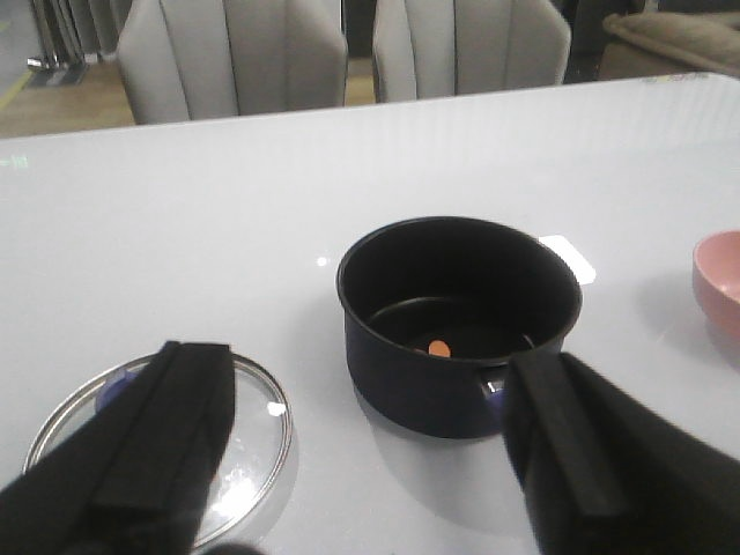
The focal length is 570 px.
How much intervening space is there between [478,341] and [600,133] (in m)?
0.49

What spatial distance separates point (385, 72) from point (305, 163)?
1.737ft

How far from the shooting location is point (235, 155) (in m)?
0.76

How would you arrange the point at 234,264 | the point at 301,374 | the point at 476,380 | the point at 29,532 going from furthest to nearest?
the point at 234,264 > the point at 301,374 > the point at 476,380 > the point at 29,532

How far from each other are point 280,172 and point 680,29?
1.28 metres

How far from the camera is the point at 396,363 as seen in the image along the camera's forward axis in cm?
35.7

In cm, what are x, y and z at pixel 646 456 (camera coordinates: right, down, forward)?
(3.7, 2.7, 7.7)

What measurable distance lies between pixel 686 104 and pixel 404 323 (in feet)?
2.28

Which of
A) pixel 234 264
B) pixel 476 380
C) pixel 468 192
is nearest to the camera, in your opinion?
pixel 476 380

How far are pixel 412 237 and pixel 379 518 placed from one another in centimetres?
21.1

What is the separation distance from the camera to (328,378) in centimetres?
43.4

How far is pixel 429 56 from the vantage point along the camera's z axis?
1275 mm

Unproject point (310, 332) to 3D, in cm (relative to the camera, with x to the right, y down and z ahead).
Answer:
(-5.0, 6.5, 47.6)

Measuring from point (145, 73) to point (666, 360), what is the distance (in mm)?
1019

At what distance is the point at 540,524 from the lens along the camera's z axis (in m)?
0.09

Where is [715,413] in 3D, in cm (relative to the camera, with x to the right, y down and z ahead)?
(24.6, 11.4, 41.1)

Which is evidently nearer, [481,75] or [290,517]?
[290,517]

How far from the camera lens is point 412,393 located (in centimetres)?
36.9

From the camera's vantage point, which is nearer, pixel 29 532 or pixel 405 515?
pixel 29 532

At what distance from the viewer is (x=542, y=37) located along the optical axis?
1.25 metres

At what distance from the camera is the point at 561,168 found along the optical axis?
727 millimetres

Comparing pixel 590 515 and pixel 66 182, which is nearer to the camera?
pixel 590 515

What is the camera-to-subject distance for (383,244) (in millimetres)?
452
